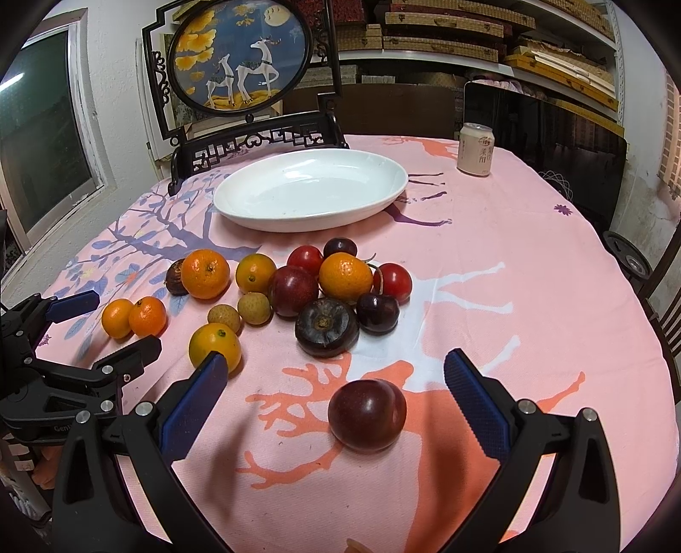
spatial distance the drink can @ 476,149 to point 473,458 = 44 cm.
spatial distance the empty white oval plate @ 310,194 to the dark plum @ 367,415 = 30 cm.
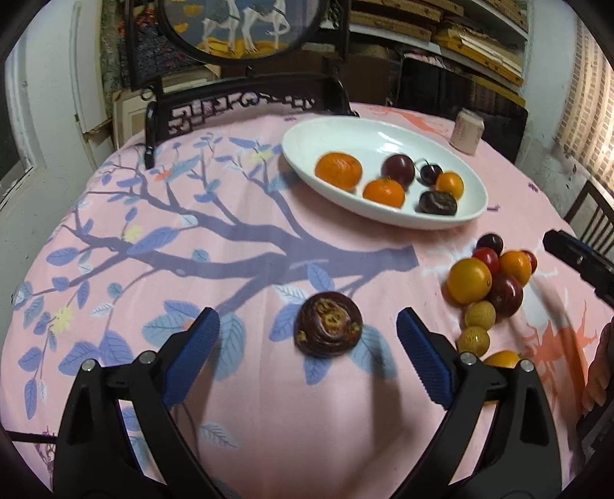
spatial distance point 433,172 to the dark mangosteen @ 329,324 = 22 cm.
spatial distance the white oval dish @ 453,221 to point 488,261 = 5 cm.
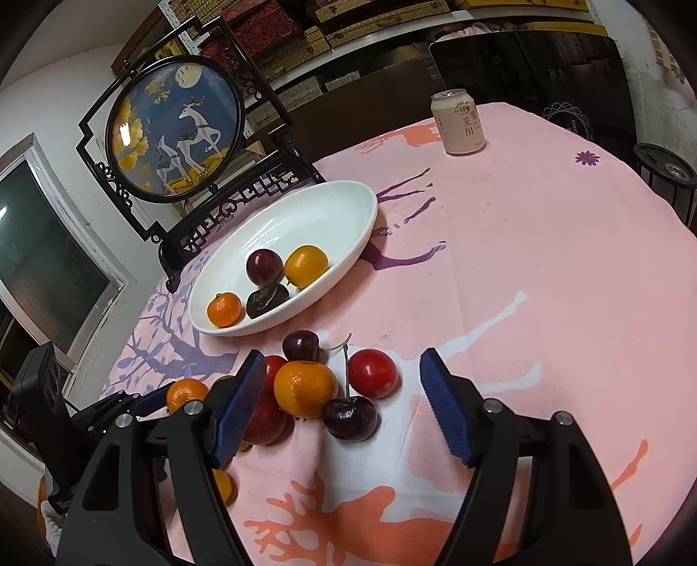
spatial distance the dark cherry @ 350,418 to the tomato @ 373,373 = 3 cm.
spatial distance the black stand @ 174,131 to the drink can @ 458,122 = 49 cm.
